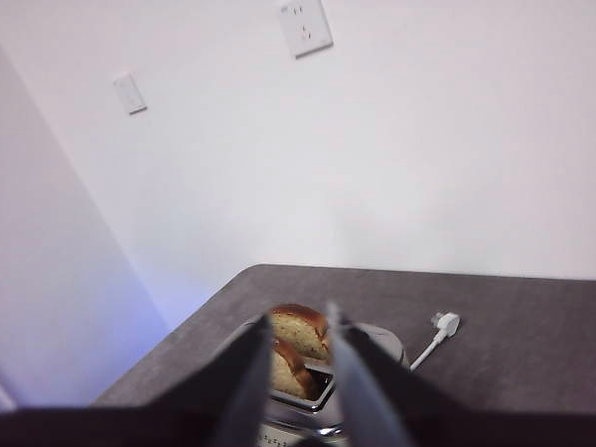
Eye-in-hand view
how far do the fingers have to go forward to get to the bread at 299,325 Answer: To be level with the bread at 299,325, the gripper must still advance 0.329 m.
